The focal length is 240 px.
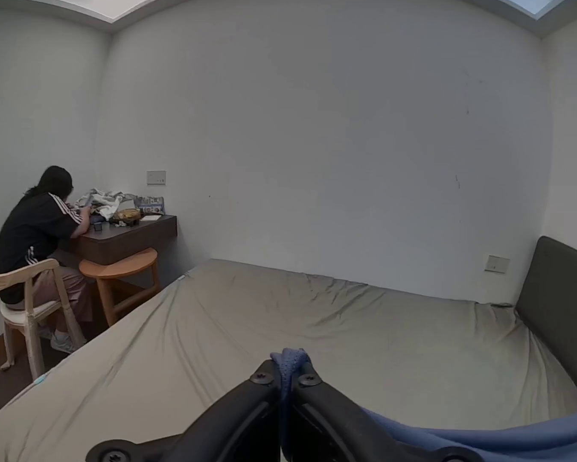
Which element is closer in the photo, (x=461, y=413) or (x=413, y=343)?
(x=461, y=413)

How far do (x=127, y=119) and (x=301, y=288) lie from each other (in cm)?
169.4

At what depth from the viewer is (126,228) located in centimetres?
115.2

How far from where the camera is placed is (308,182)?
1243 millimetres

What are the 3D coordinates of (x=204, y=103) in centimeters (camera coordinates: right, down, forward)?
(-49.3, -76.6, 127.6)

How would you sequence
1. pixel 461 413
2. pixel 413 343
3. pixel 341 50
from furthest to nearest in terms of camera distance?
pixel 341 50 → pixel 413 343 → pixel 461 413

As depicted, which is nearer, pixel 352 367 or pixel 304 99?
pixel 352 367

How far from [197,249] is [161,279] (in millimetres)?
468

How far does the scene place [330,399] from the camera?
2.66 inches

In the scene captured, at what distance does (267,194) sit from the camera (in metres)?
1.308

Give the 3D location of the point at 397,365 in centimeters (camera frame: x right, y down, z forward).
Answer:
(37.0, 44.7, 68.2)

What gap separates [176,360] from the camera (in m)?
0.631

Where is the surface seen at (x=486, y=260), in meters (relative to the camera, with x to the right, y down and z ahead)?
(1.126, 0.139, 1.073)

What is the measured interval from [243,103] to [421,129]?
94.7cm

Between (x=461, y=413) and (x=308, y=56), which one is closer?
(x=461, y=413)

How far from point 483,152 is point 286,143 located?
1060 mm

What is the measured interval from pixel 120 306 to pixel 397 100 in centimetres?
175.7

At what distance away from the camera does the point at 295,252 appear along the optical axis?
134.3cm

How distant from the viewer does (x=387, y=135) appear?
109.8 centimetres

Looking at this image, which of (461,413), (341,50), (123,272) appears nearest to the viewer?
(461,413)

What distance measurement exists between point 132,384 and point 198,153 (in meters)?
1.240

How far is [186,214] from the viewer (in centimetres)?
146.5

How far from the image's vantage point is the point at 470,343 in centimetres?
77.2
